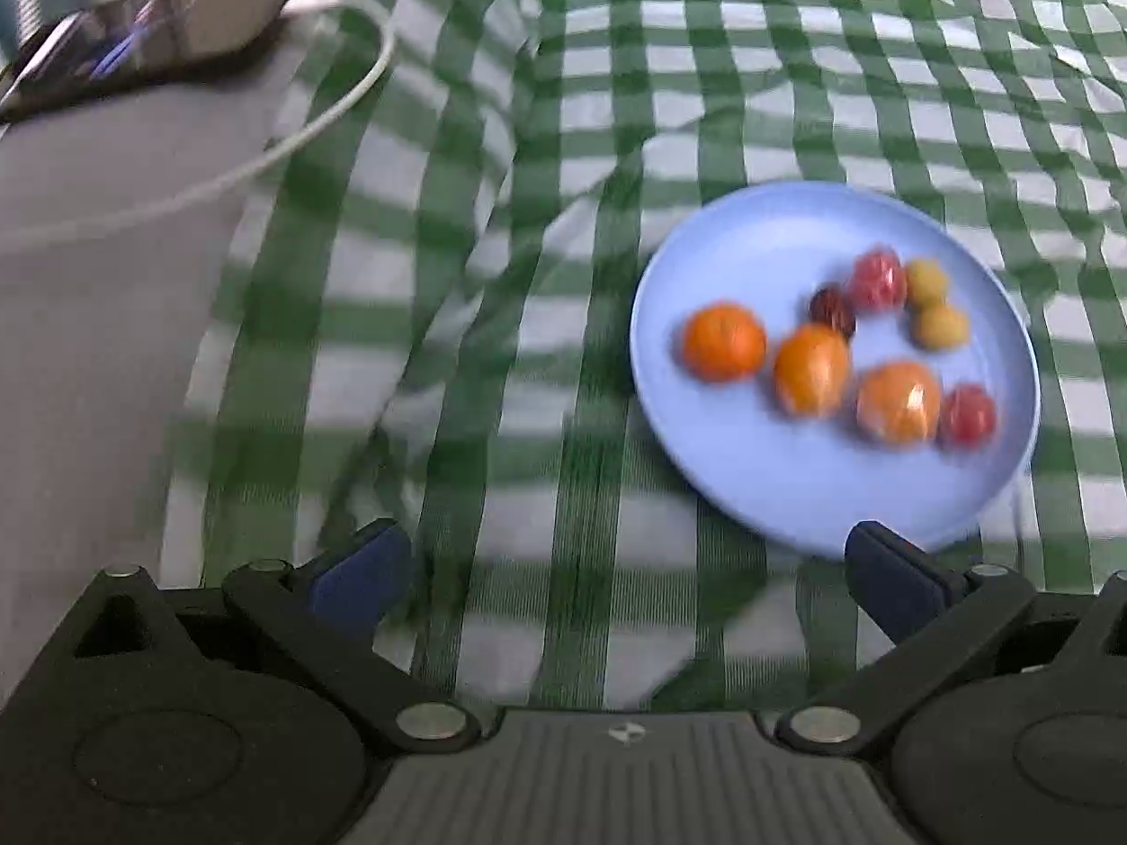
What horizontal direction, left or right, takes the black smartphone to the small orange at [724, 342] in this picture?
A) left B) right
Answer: B
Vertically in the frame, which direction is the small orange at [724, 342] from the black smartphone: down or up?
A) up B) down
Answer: B
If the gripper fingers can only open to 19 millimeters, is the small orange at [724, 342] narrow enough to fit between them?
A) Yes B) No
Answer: B
